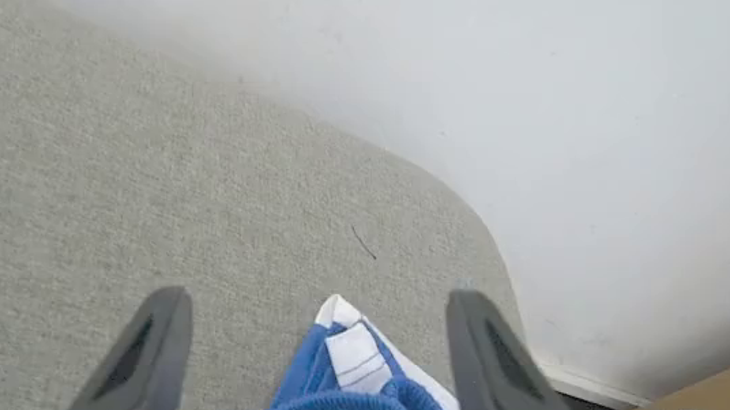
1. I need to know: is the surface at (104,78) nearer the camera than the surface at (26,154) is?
nope
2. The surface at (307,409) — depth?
21.0 centimeters
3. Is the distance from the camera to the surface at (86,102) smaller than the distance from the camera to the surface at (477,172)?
yep
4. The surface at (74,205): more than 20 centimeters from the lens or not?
yep
